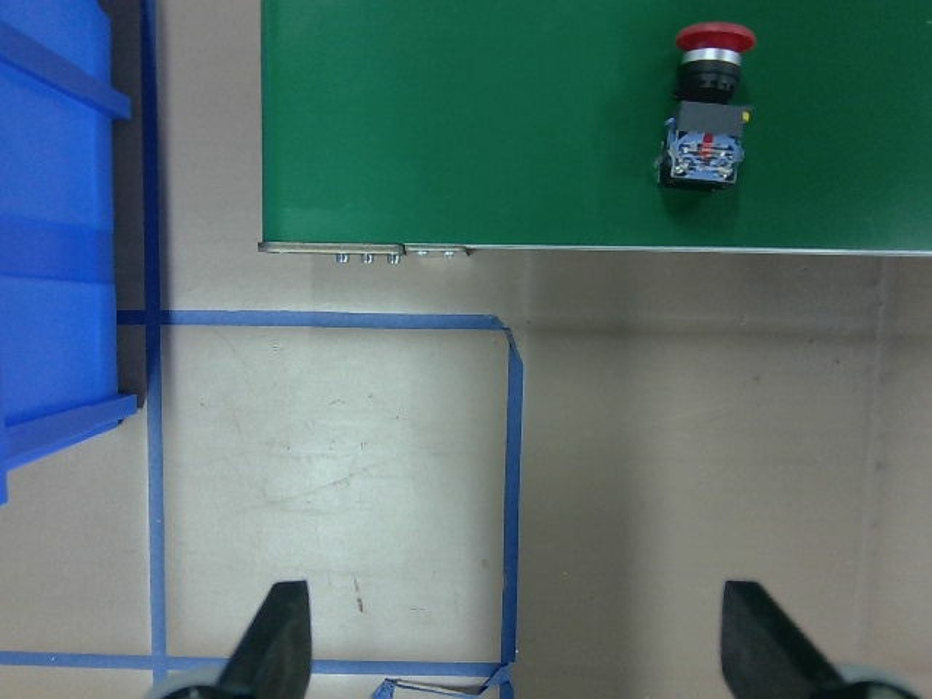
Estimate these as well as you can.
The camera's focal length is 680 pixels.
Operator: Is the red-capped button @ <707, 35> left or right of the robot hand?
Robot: Right
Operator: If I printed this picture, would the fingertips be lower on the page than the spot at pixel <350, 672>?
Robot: No
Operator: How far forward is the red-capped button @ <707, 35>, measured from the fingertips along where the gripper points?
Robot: 20.8cm
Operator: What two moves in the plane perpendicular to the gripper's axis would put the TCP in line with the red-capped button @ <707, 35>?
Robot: 10.7cm to the right, 19.7cm up
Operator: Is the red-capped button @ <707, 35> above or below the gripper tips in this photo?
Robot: Above
